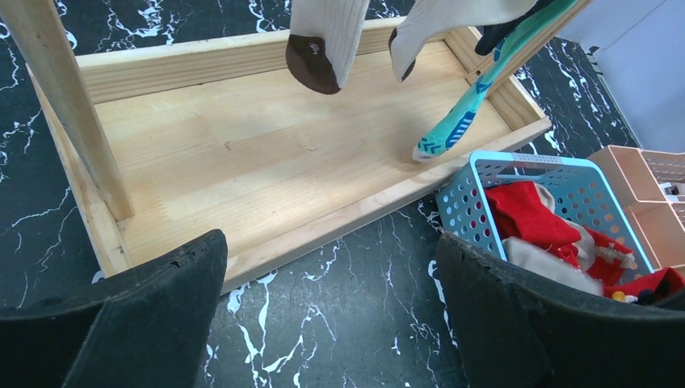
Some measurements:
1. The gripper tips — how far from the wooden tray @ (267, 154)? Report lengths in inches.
Approximately 9.7in.
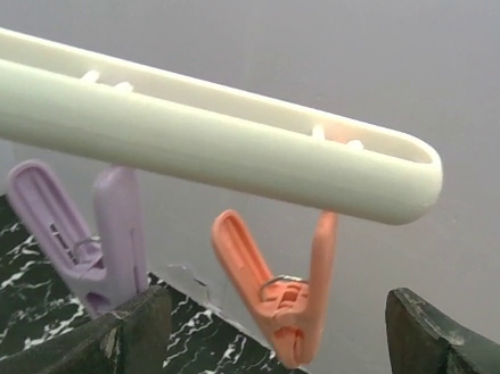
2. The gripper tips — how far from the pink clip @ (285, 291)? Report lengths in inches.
Approximately 0.2in.
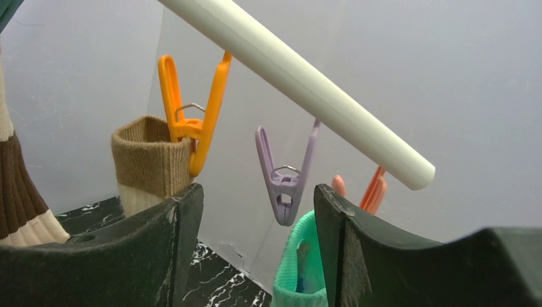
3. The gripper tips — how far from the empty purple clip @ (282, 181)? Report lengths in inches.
Approximately 0.6in.
